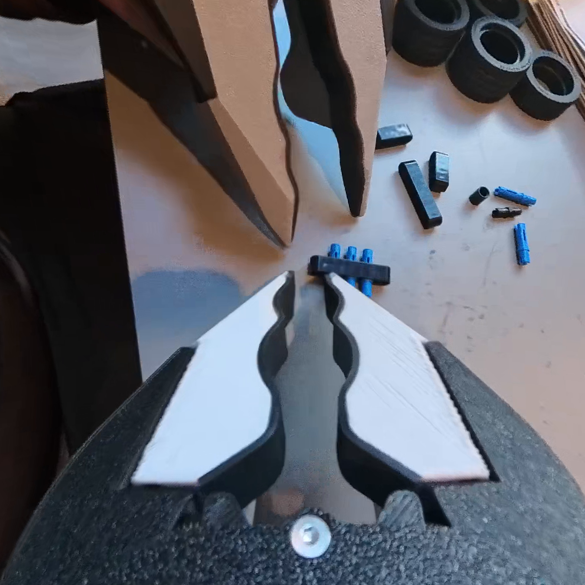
For the surface at (270, 124) versus the surface at (375, 293), closer to the camera is the surface at (270, 124).
Of the surface at (382, 258) and the surface at (488, 118), the more remote from the camera is the surface at (488, 118).
The distance from the surface at (375, 293) to the surface at (382, 258) is 2 cm.
A string stretched from the surface at (417, 420) to the surface at (488, 118) would measure 22 cm.
Of the surface at (417, 420) and the surface at (302, 183), the camera is closer to the surface at (417, 420).
